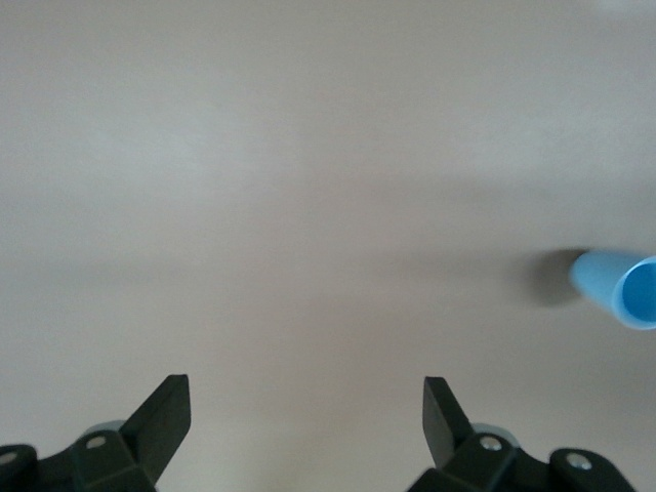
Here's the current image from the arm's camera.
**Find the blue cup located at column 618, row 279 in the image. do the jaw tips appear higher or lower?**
Lower.

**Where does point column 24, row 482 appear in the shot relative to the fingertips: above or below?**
Below.

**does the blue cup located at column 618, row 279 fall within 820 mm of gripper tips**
Yes.

